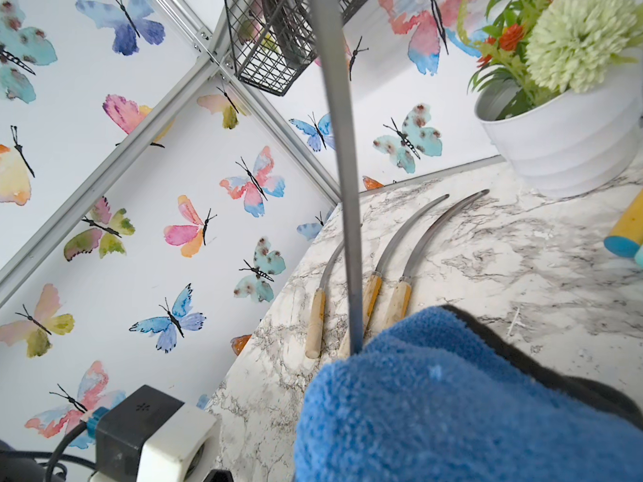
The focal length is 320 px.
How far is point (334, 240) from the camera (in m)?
0.68
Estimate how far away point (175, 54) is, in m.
0.63
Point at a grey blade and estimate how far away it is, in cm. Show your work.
Pixel: (413, 218)
Opposite edges: (375, 268), (435, 198)
Size in pixels = sqrt((435 - 375)^2 + (268 - 198)^2) = 92 px
Physical size: about 14.0 cm
Distance = focal length * physical size / size in pixels = 320 * 14.0 / 92 = 48.7 cm
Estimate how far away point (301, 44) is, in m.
0.36
